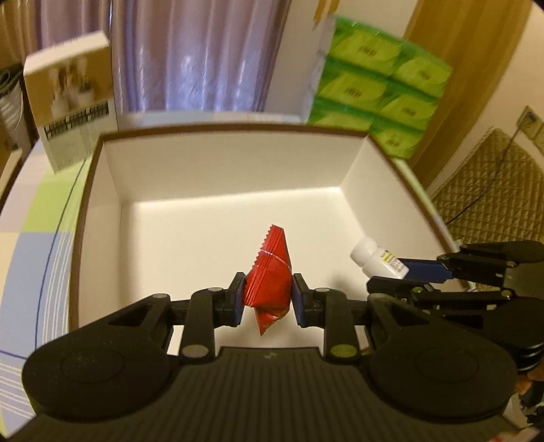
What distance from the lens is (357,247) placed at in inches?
7.77

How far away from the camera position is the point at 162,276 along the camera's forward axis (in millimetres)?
263

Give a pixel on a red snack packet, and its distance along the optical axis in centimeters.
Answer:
(270, 269), 13.8 centimeters

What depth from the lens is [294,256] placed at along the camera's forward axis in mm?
317

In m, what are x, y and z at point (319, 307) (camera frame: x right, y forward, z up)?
(0.021, 0.100, -0.038)

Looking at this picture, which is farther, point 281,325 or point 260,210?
point 260,210

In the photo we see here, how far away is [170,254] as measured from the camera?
0.28m

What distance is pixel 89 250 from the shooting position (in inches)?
6.53

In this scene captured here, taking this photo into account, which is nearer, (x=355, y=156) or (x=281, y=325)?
(x=281, y=325)

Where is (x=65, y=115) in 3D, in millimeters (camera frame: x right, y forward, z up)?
(-293, 251, 146)

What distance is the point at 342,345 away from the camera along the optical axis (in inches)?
2.48

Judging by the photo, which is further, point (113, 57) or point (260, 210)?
point (113, 57)

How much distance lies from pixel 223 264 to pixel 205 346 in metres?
0.23

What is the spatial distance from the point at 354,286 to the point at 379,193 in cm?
12.9

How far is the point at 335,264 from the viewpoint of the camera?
32.3 centimetres

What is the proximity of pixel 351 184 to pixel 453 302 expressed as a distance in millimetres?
285

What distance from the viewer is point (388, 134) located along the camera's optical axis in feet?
1.57

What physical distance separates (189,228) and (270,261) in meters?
0.20

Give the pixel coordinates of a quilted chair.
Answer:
(493, 190)
